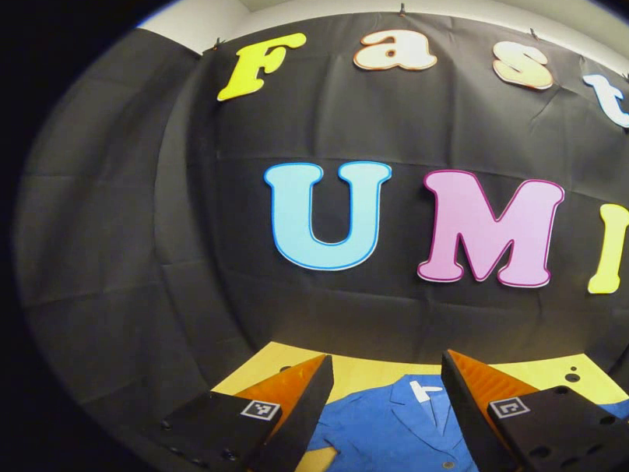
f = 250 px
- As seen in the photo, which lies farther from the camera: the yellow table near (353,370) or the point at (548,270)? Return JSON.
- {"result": "yellow table near (353,370)"}
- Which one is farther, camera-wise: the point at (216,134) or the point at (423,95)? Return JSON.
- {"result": "point at (216,134)"}
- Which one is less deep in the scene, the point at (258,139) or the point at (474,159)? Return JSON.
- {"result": "point at (474,159)"}
